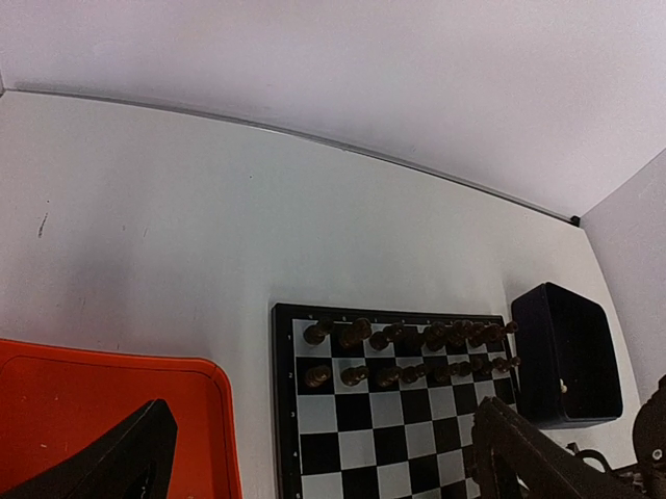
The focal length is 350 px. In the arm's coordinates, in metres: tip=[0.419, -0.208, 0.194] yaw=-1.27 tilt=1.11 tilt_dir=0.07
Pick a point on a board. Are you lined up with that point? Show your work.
Board: pixel (366, 441)
Spot straight below the gripper: (235, 442)
Error right in the image ≈ 0.113 m
Error up in the image ≈ 0.007 m
Image right, in the arm's axes = (cos(yaw), sin(yaw)) = (cos(-1.27), sin(-1.27)) = (0.296, -0.955)
Image up, in the arm's axes = (-sin(yaw), cos(yaw)) = (0.955, 0.296)
Move = error right * image right + error up * image up = 0.113 * (0.296, -0.955) + 0.007 * (0.955, 0.296) = (0.040, -0.106) m
Goal = tip + move = (0.419, -0.208) + (0.040, -0.106) = (0.459, -0.314) m
Distance to move = sqrt(0.040^2 + (-0.106)^2) = 0.113 m
Lined up (within 0.02 m)? 0.113 >= 0.02, so no
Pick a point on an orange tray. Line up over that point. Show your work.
Orange tray: pixel (63, 395)
Spot straight below the gripper: (235, 442)
Error right in the image ≈ -0.126 m
Error up in the image ≈ 0.012 m
Image right, in the arm's axes = (cos(yaw), sin(yaw)) = (cos(-1.27), sin(-1.27)) = (0.296, -0.955)
Image up, in the arm's axes = (-sin(yaw), cos(yaw)) = (0.955, 0.296)
Move = error right * image right + error up * image up = -0.126 * (0.296, -0.955) + 0.012 * (0.955, 0.296) = (-0.026, 0.124) m
Goal = tip + move = (0.419, -0.208) + (-0.026, 0.124) = (0.393, -0.084) m
Distance to move = sqrt((-0.026)^2 + 0.124^2) = 0.127 m
Lined up before the move (within 0.02 m)? 0.127 >= 0.02, so no
